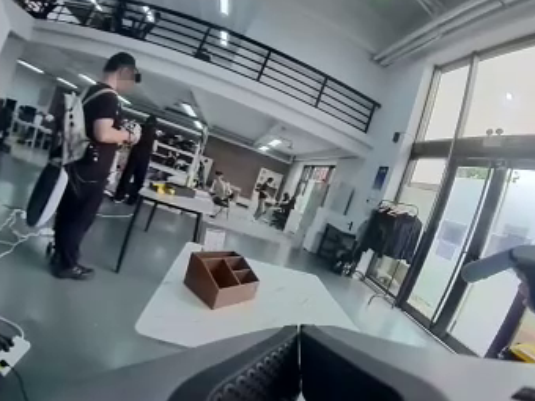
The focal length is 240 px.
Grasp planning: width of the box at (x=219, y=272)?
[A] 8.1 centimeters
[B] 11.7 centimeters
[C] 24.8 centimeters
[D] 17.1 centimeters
[C]
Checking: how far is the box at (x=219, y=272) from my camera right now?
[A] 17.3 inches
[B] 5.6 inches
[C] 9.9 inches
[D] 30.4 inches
[D]
